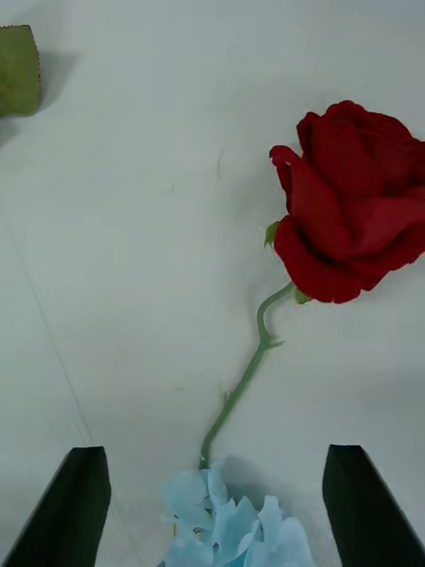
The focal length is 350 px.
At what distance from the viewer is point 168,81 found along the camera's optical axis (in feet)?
0.676

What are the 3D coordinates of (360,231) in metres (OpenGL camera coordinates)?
(0.065, 0.023, -0.149)

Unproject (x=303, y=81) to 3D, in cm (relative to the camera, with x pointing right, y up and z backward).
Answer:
(5.2, 11.1, -18.8)

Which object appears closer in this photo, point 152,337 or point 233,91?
point 233,91

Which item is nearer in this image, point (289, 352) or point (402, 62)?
point (402, 62)

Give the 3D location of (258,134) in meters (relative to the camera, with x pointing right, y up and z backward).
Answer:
(0.029, 0.088, -0.202)

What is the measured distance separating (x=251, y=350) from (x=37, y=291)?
0.577 feet

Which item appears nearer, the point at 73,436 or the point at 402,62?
the point at 402,62

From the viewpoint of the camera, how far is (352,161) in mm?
148

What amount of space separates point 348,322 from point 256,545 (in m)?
0.170

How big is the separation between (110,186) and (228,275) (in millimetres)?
101

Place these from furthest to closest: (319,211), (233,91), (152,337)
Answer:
(152,337)
(233,91)
(319,211)

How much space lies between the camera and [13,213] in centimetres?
26.2

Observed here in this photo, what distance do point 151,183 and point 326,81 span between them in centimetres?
11.7

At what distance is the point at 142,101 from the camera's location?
21.3cm

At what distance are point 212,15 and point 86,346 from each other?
241mm

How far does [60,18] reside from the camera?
212 millimetres

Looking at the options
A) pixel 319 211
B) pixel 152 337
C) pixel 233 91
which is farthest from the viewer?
pixel 152 337

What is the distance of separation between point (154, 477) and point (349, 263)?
0.255m

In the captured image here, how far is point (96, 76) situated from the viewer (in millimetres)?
217

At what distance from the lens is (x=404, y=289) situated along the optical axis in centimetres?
20.5

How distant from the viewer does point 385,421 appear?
23.2 centimetres

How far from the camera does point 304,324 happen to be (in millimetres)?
228
